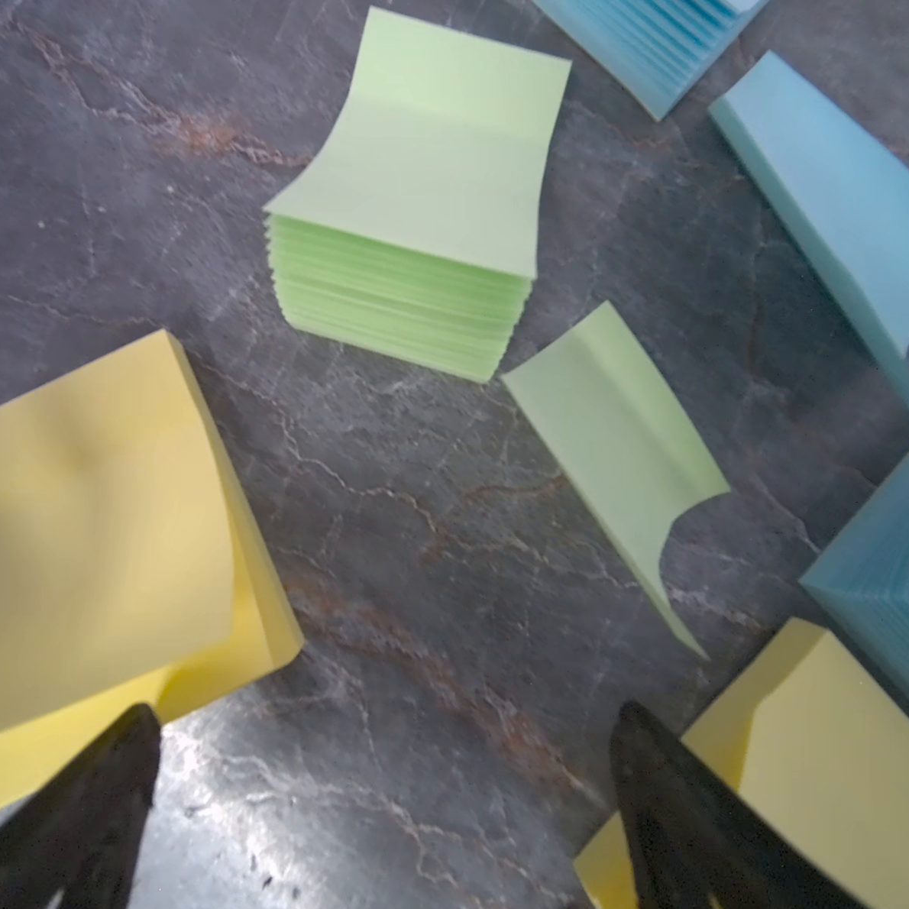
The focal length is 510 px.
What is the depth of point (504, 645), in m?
0.125
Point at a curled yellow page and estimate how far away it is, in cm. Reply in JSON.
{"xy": [801, 736], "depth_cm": 11.0}
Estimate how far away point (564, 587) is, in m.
0.126
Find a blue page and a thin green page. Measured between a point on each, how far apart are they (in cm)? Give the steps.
Blue page: at (893, 256), depth ≈ 12.5 cm
Thin green page: at (598, 402), depth ≈ 12.9 cm
Difference across the image ≈ 7.8 cm
Depth difference = 12.9 - 12.5 = 0.4 cm
Total distance = √(difference across the image² + depth difference²) = √(7.8² + 0.4²) = 7.8 cm
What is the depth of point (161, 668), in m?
0.104
